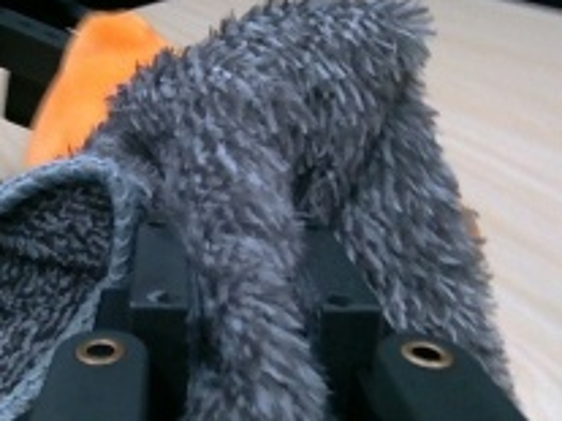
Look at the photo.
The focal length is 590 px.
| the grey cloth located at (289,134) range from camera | 0.096 m |
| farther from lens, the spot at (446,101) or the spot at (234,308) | The spot at (446,101) |
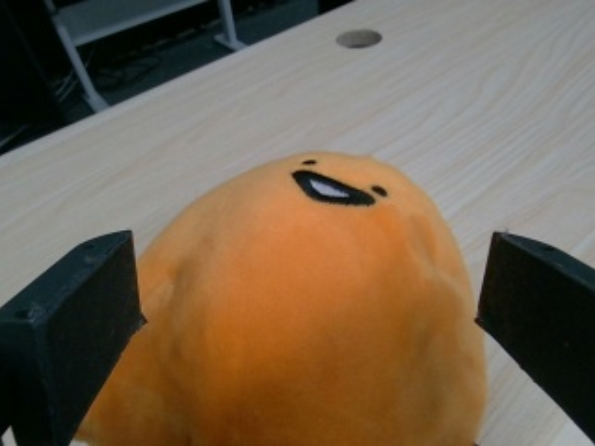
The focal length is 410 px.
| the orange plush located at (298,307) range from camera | 0.092 m |
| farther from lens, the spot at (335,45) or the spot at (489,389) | The spot at (335,45) |
